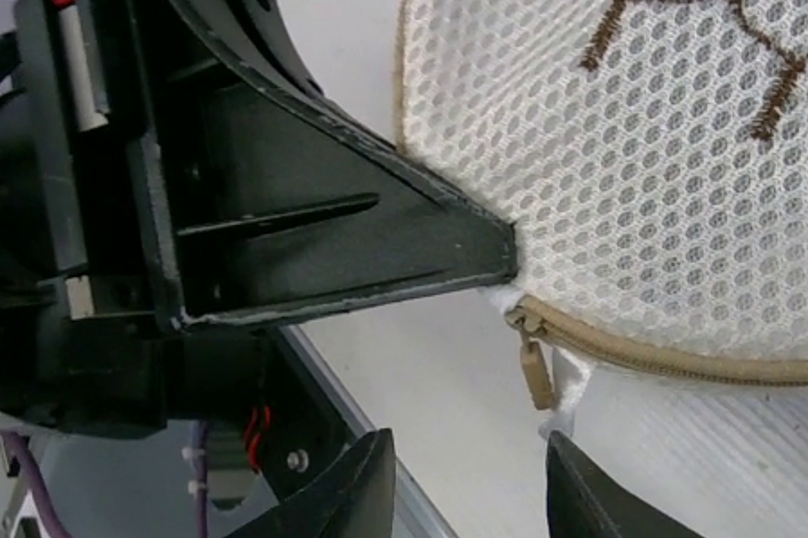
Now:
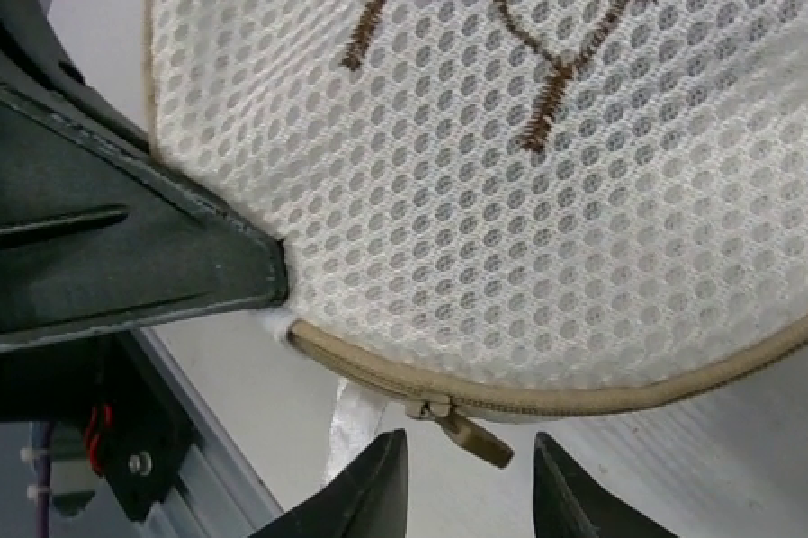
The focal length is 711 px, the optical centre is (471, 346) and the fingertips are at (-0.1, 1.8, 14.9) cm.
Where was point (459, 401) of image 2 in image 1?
[679, 374]
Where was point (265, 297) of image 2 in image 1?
[498, 274]
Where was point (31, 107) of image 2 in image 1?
[305, 110]
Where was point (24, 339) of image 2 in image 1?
[285, 309]
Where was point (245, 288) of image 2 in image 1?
[481, 265]
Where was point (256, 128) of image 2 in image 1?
[496, 125]
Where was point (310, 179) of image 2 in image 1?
[543, 169]
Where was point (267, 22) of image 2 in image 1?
[505, 34]
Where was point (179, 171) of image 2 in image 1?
[422, 164]
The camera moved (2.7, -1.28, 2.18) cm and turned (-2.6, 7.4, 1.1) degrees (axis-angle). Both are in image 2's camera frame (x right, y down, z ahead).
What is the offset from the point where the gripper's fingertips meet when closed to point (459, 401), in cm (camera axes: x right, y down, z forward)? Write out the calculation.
Match in image 1: (679, 374)
Lens distortion: small
With the camera's turn undone = (679, 374) rotated by (2.6, -7.4, -1.1) degrees = (582, 338)
Disparity in x = 582 - 459 = 123 px
Pixels from centre = 582 - 471 = 111 px
Depth = (focal length × move right - pixels from centre × move ahead) / disparity = (711 × 2.7 - 111 × 2.18) / 123 = (1919.7 - 241.98) / 123 = 1677.72 / 123 = 13.6 cm
Right of the camera = (x - centre x) × depth / focal length = (459 - 471) × 13.6 / 711 = -0.2 cm
Down from the camera = (y - centre y) × depth / focal length = (401 - 346) × 13.6 / 711 = 1.1 cm
Offset = (right, down, depth) - fingertips = (-0.2, 1.1, 13.6) - (-0.1, 1.8, 14.9) = (-0.1, -0.7, -1.3) cm
Between the fingers? maybe
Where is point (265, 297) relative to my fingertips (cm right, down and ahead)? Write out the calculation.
Match in image 1: (498, 274)
Lens distortion: small
With the camera's turn undone = (498, 274) rotated by (2.6, -7.4, -1.1) degrees = (404, 241)
Disparity in x = 404 - 265 = 139 px
Pixels from centre = 404 - 471 = -67 px
Depth = (focal length × move right - pixels from centre × move ahead) / disparity = (711 × 2.7 - (-67) × 2.18) / 139 = (1919.7 - (-146.06)) / 139 = 2065.76 / 139 = 14.9 cm
Right of the camera = (x - centre x) × depth / focal length = (265 - 471) × 14.9 / 711 = -4.3 cm
Down from the camera = (y - centre y) × depth / focal length = (297 - 346) × 14.9 / 711 = -1.0 cm
Offset = (right, down, depth) - fingertips = (-4.3, -1.0, 14.9) - (-0.1, 1.8, 14.9) = (-4.2, -2.8, 0.0) cm
Between the fingers? no
